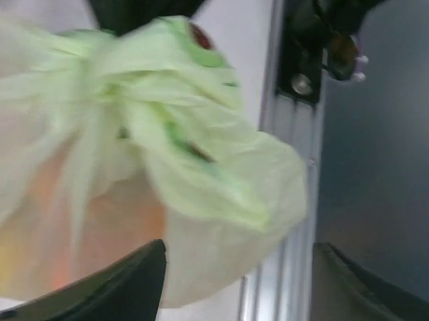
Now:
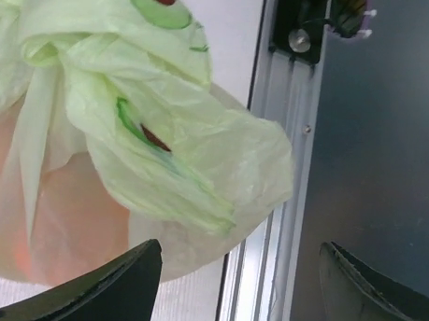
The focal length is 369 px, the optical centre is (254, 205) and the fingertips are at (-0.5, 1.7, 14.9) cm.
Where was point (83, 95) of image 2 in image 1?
[142, 119]
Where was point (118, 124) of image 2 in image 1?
[169, 142]
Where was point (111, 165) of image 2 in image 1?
[166, 175]
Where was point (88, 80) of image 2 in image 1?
[144, 108]
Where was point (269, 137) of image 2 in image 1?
[288, 158]
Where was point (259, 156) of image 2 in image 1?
[280, 174]
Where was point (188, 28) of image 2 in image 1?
[221, 67]
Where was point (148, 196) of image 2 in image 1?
[198, 201]
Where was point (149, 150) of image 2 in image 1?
[196, 162]
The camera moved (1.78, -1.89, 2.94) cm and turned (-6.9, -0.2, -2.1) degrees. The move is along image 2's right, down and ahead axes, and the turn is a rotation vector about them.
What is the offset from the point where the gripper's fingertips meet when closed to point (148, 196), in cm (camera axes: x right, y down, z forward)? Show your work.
Same point in image 1: (198, 201)
Lens distortion: small
Without the rotation = (198, 201) rotated by (6.9, 0.2, 2.1) degrees = (200, 154)
Parallax in x = 200 - 148 = 52 px
Pixels from centre = 200 - 254 = -54 px
Depth = (focal length * move right - pixels from centre * move ahead) / parallax = (369 * 1.78 - (-54) * 2.94) / 52 = (656.82 - (-158.76)) / 52 = 815.58 / 52 = 15.7 cm
Right of the camera = (x - centre x) * depth / focal length = (148 - 254) * 15.7 / 369 = -4.5 cm
Down from the camera = (y - centre y) * depth / focal length = (196 - 205) * 15.7 / 369 = -0.4 cm
From the fingertips = (right, down, depth) - fingertips = (-4.5, -0.4, 15.7) - (-0.5, 1.7, 14.9) = (-4.0, -2.1, 0.8) cm
Between the fingers? no
